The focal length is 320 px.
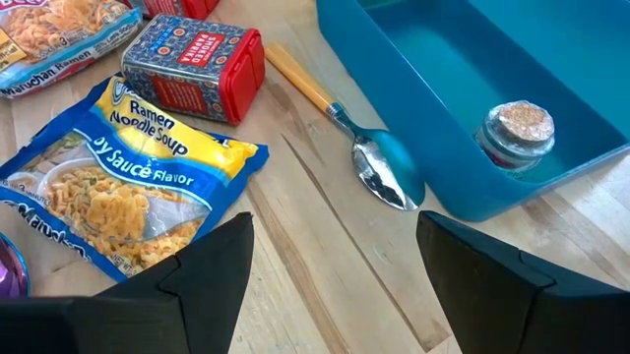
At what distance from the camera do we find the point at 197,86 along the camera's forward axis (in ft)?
0.707

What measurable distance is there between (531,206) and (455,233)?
16.9 cm

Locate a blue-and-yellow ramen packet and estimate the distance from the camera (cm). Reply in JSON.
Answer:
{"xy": [128, 188], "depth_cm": 18.0}

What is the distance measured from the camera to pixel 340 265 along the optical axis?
7.61 inches

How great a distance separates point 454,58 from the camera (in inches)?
11.53

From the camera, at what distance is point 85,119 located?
21.7cm

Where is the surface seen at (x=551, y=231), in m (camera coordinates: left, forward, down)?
(-0.154, 0.207, 0.036)

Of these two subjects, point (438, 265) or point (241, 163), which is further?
point (241, 163)

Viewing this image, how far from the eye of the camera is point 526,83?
0.909 feet

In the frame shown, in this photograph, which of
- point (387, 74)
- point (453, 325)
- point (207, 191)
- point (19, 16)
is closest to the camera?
point (453, 325)

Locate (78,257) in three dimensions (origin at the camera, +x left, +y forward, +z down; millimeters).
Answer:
(142, 192, 49)

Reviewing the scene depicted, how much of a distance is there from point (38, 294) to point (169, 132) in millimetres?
118

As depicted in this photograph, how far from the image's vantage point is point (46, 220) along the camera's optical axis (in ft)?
0.618

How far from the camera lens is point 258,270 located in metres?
0.191

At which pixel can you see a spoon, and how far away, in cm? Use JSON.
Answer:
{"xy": [384, 177], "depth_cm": 21.9}

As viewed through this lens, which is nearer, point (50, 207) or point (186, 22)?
point (50, 207)

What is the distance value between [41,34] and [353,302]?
294 mm

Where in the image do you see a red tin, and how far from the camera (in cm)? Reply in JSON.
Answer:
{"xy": [197, 64], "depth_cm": 21.8}

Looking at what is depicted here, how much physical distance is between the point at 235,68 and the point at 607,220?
268mm

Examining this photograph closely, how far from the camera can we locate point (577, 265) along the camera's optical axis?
0.195 metres

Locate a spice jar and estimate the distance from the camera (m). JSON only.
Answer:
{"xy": [517, 133], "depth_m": 0.171}
